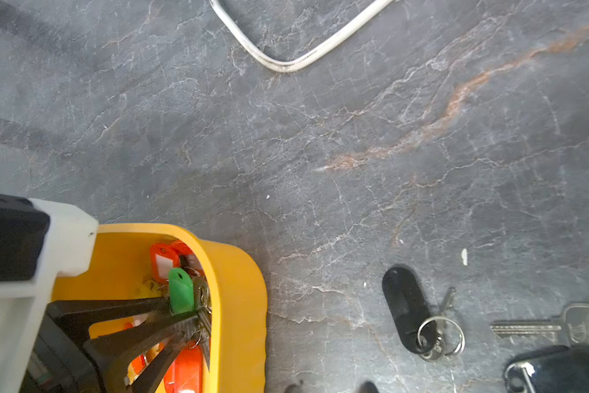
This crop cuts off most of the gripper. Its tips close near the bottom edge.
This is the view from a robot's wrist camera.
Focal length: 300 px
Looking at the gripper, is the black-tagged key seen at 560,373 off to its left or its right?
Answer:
right
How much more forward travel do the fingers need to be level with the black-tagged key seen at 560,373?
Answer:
about 3.9 cm
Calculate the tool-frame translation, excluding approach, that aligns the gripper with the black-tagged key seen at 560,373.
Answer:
11.5 cm to the right, 4.2 cm down
